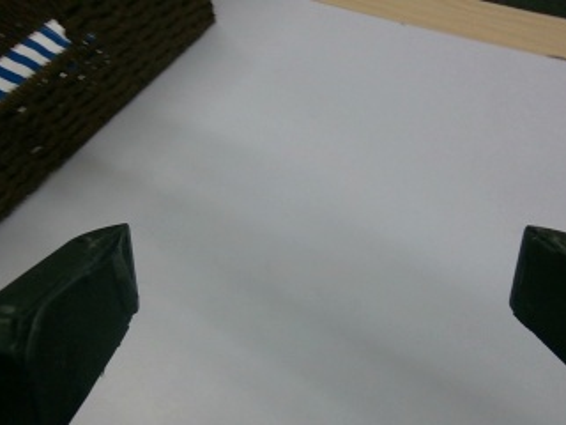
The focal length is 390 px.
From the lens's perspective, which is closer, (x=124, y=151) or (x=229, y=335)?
(x=229, y=335)

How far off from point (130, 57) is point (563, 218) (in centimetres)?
35.3

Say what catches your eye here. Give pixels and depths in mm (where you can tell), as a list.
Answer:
- basket [46, 115]: 285 mm
- striped cloth [11, 61]

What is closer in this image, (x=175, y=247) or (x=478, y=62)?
(x=175, y=247)

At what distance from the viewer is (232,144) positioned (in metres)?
0.313

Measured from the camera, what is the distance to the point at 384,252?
0.840 ft

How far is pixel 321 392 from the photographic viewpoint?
21.7cm

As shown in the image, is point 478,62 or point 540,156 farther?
point 478,62

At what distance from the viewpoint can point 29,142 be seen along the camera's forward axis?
0.281 meters

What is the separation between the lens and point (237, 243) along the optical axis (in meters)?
0.268

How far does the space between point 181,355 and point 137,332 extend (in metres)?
0.033

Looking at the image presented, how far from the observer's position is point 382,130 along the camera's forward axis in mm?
309

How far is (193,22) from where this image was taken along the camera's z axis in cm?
36.4

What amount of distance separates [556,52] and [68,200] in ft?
1.497

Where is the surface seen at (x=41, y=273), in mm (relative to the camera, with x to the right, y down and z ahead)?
(-41, 10, 65)

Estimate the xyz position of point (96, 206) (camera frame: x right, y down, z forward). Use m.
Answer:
(-0.142, -0.005, 0.293)

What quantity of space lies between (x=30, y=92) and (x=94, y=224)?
0.100 m

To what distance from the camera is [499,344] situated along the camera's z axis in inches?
8.73
